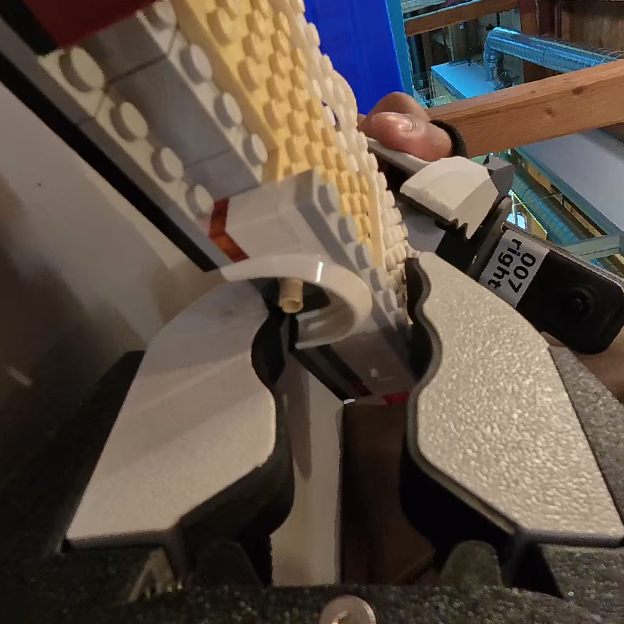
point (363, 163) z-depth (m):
0.12
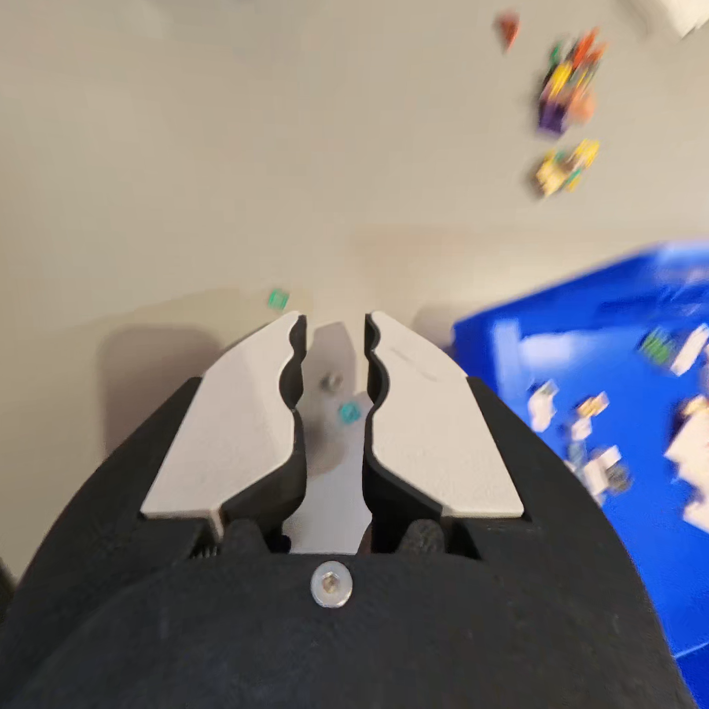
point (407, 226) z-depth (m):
0.19
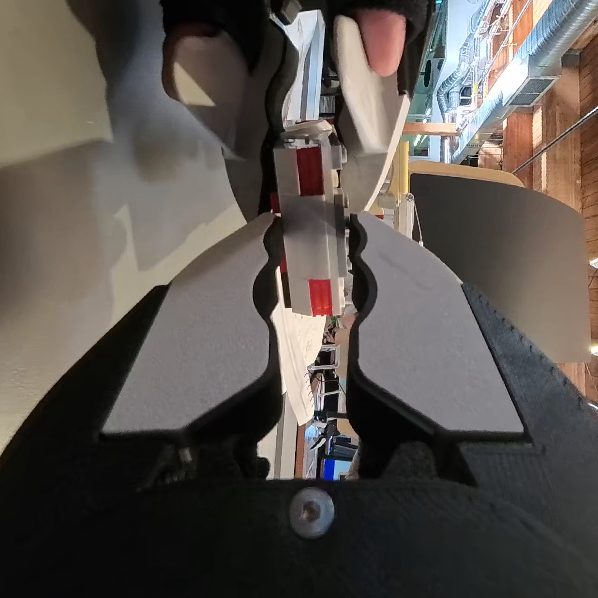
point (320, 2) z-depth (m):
0.15
